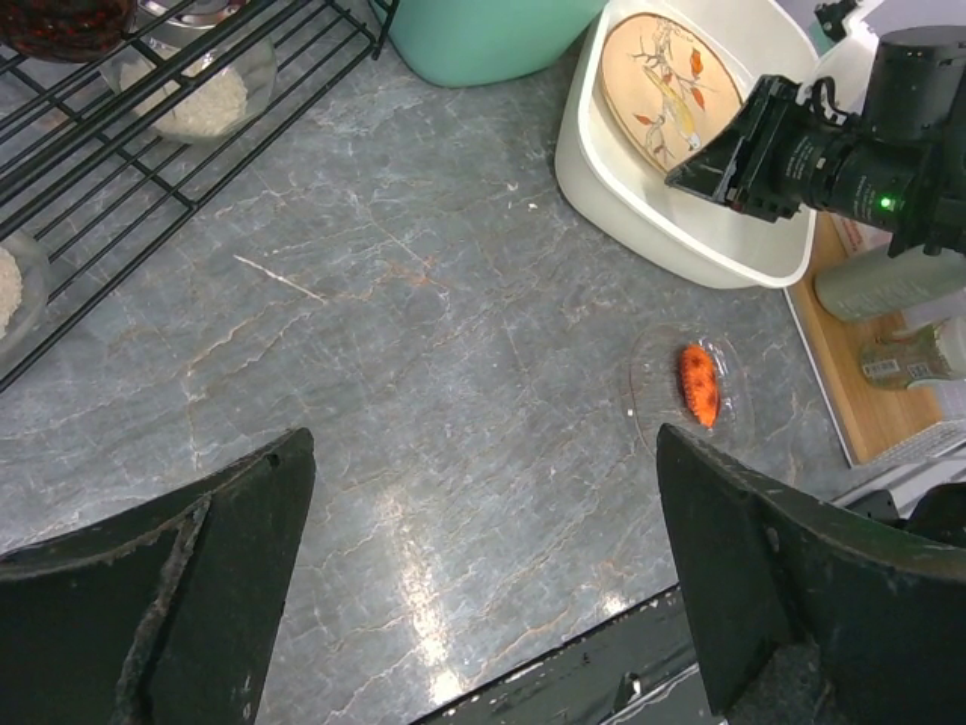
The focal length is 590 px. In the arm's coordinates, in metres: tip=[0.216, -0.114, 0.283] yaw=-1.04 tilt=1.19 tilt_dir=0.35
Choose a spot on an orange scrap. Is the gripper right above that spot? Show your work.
Orange scrap: at (699, 384)
Going straight down, the gripper lands at: (312, 501)
Offset right in the image ≈ 0.332 m
Offset up in the image ≈ 0.110 m
Image right, in the arm's axes = (cos(yaw), sin(yaw)) = (cos(-1.04), sin(-1.04)) = (0.506, -0.862)
Image up, in the arm's axes = (-sin(yaw), cos(yaw)) = (0.862, 0.506)
Move = offset right × image right + offset up × image up = 0.332 × (0.506, -0.862) + 0.110 × (0.862, 0.506) = (0.263, -0.231) m
Goal = tip + move = (0.216, -0.114) + (0.263, -0.231) = (0.479, -0.345) m
Distance to move = √(0.263² + (-0.231)²) = 0.350 m
Lined up (within 0.02 m)? 0.350 ≥ 0.02, so no
